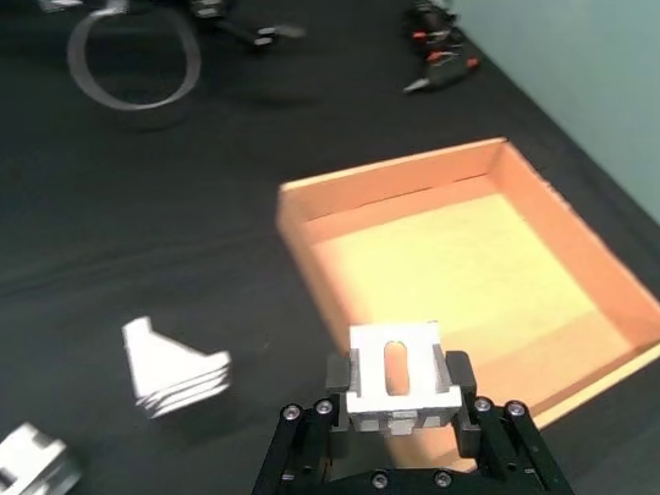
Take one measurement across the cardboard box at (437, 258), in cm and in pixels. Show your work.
True size ~ 20.4 cm
Edge pixels: (354, 168), (575, 408)
Apparent size = sqrt((575 - 354)**2 + (408 - 168)**2) = 326 px
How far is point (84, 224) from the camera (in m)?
0.316
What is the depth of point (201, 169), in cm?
37.0
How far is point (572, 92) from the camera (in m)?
0.819
